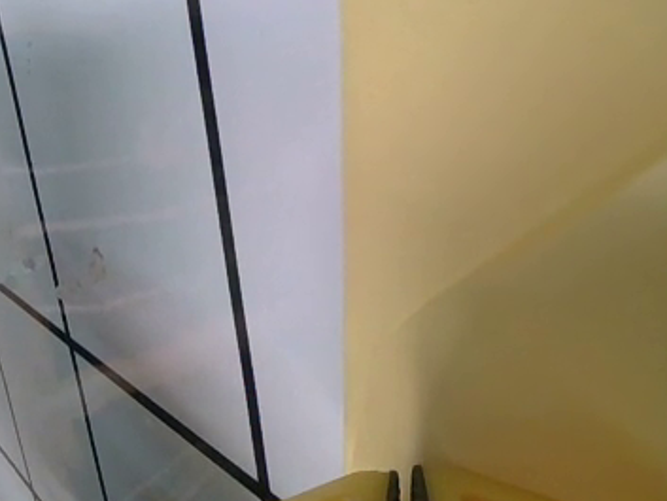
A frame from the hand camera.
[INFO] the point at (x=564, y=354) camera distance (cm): 7.3
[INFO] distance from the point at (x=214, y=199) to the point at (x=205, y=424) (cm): 5.3
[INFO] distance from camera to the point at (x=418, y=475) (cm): 8.9
